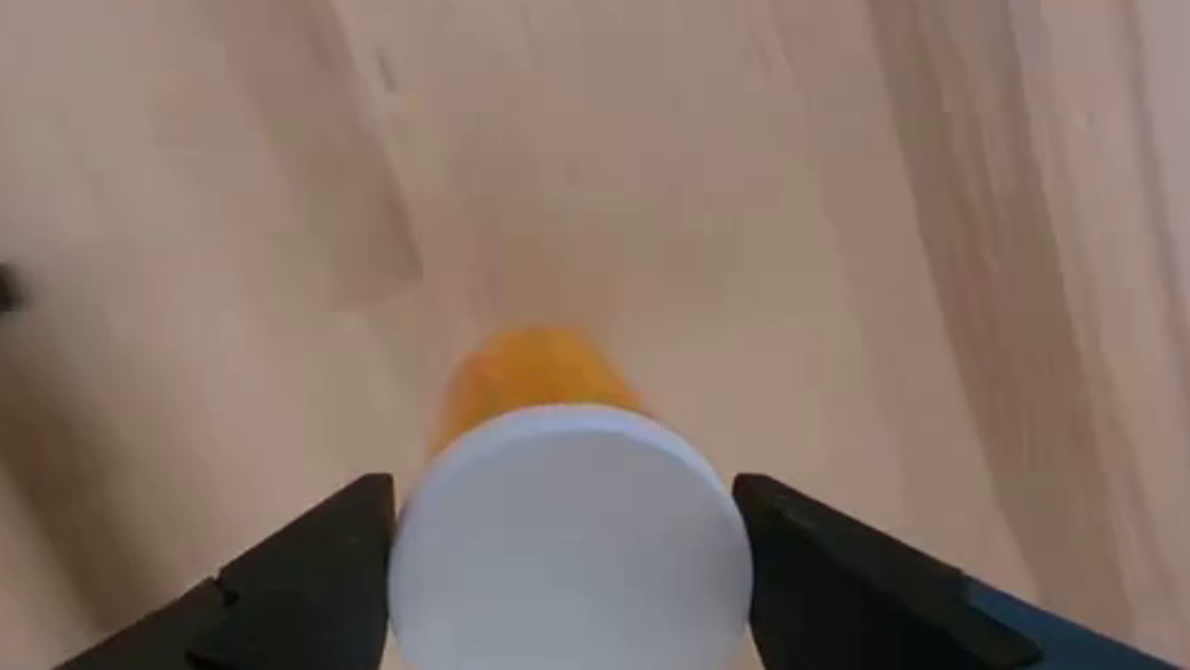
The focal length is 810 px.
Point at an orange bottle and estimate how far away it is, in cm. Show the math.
Pixel: (563, 546)
Edge pixels: (389, 575), (750, 575)
Size in the image = 750 - 389 = 361 px
Real size ≈ 4.2 cm
Depth = focal length * real size / size in the image = 810 * 4.2 / 361 = 9.4 cm
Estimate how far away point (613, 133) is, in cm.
17.9
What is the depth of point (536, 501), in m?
0.09
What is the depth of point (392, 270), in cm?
18.9
